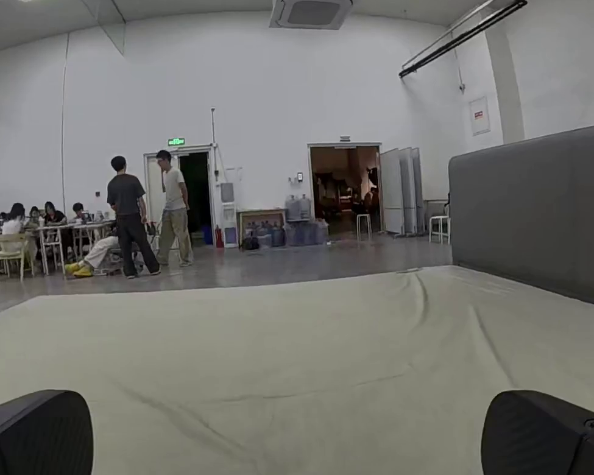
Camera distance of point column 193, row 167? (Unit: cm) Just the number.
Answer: 711.4
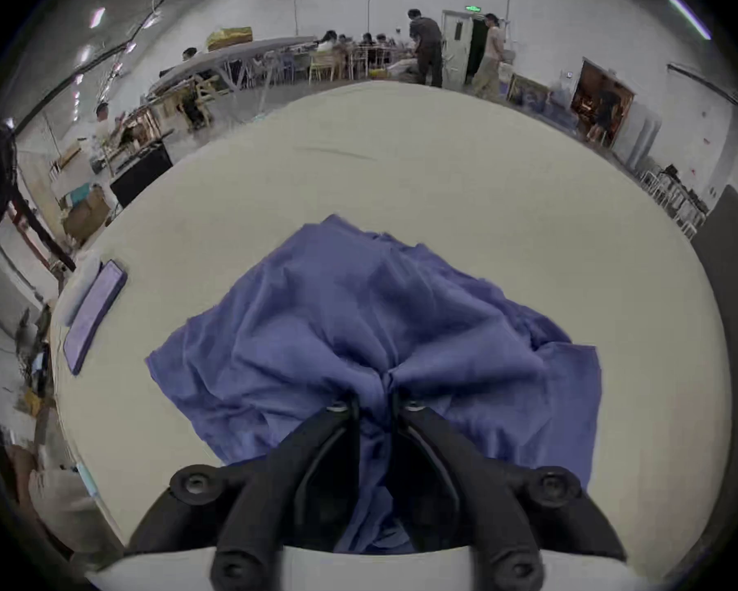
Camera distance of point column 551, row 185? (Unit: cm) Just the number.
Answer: 29.8
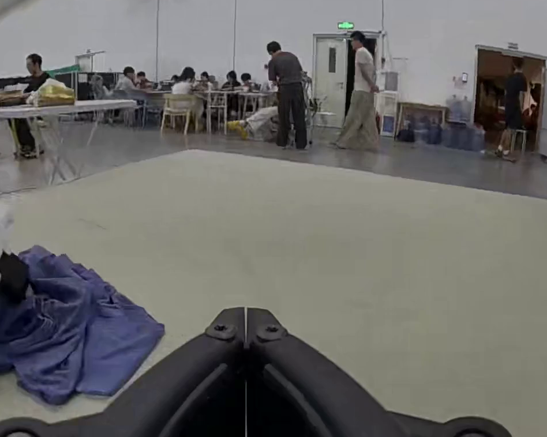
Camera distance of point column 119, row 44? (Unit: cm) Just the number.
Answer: 801.9
